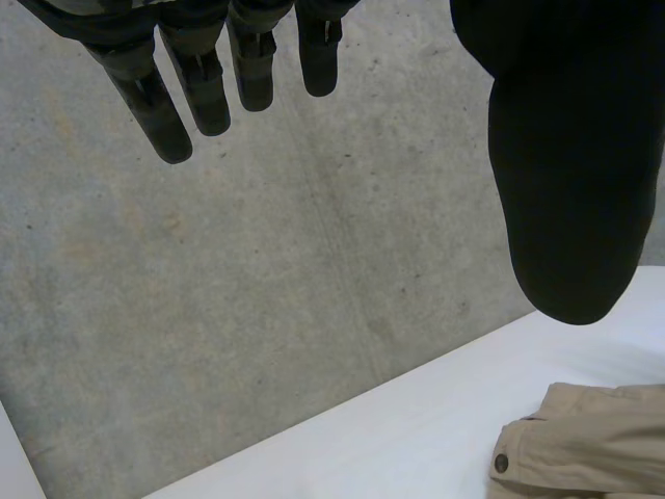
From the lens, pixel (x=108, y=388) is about 65.1 cm away.
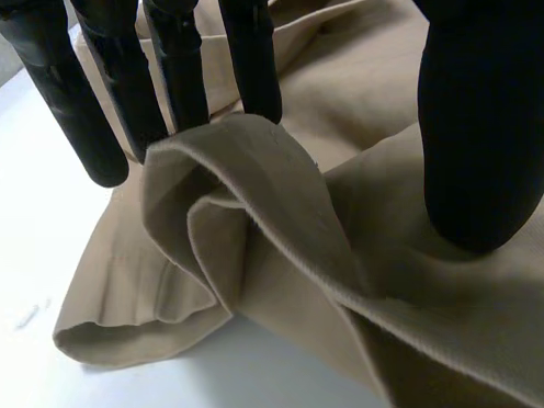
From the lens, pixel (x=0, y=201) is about 48.4 cm away.
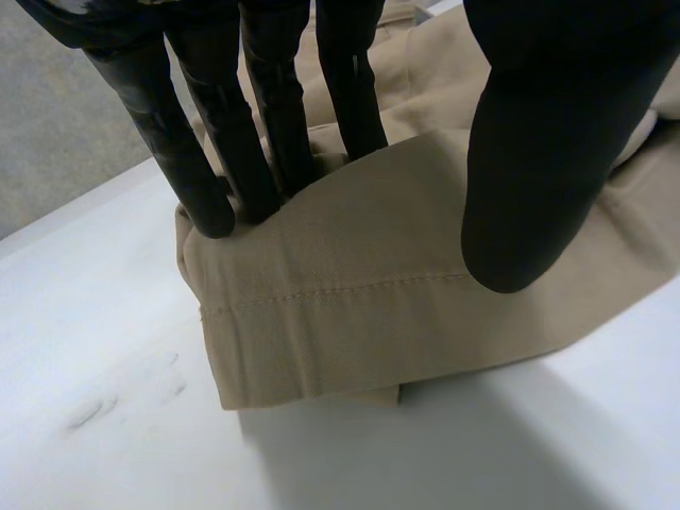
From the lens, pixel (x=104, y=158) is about 66.0 cm away.
